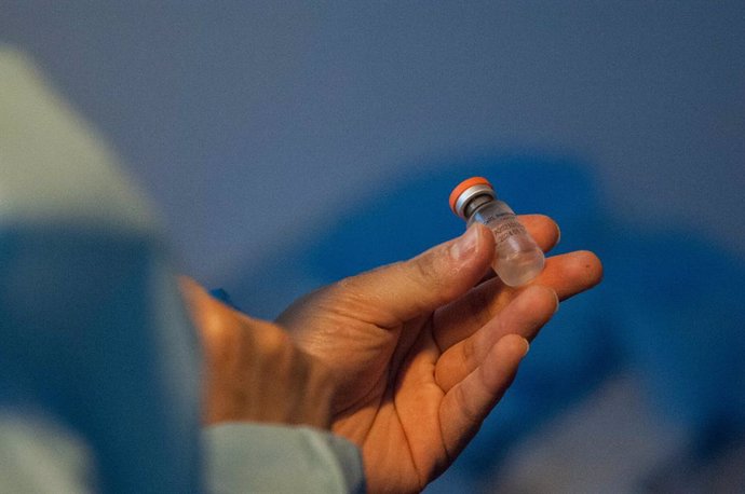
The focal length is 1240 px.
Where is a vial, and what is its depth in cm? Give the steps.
Pixel: (503, 228)
Opposite edges: (463, 180), (532, 278)
Size in pixels = √((532 - 463)² + (278 - 180)²) = 120 px
Actual size ≈ 3.8 cm
Distance from the camera = focal length × actual size / size in pixels = 1240 × 3.8 / 120 = 39.3 cm
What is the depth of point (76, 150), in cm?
23.9
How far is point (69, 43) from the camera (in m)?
0.509
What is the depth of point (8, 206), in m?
0.230
